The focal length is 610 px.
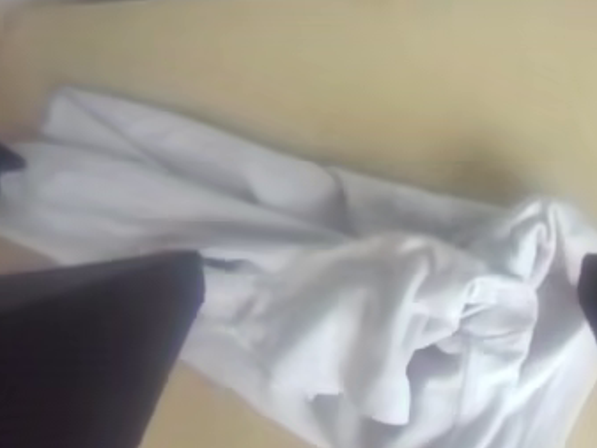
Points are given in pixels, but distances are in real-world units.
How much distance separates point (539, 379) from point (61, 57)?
66.4cm

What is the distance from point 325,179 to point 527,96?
164mm

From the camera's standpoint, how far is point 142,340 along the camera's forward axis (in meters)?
0.093

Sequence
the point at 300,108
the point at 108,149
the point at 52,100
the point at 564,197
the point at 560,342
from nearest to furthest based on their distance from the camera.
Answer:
the point at 560,342 → the point at 564,197 → the point at 300,108 → the point at 108,149 → the point at 52,100

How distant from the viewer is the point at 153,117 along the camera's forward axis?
22.29 inches

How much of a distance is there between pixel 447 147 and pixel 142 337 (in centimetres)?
36.7

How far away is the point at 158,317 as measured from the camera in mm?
98

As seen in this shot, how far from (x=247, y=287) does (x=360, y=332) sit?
0.290ft

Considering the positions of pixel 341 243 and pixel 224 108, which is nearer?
pixel 341 243

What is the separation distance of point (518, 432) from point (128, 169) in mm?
385

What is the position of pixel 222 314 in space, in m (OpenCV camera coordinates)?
(-0.052, 0.062, 0.412)

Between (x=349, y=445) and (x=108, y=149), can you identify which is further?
(x=108, y=149)

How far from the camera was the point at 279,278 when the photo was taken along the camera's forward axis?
0.413 m

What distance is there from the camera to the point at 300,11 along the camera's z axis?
549mm

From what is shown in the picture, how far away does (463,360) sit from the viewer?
0.344 metres

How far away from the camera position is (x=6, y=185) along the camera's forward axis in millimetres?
641

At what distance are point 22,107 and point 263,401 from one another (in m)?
0.547

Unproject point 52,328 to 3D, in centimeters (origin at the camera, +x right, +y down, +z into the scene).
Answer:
(-3.1, 1.4, 7.1)

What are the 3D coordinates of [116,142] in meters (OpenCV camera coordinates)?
(-0.177, -0.073, 0.567)

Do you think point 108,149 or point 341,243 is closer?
point 341,243

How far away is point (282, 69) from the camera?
0.532 m

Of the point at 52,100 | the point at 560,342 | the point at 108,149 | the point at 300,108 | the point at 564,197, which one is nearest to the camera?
the point at 560,342

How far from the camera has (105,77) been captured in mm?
657
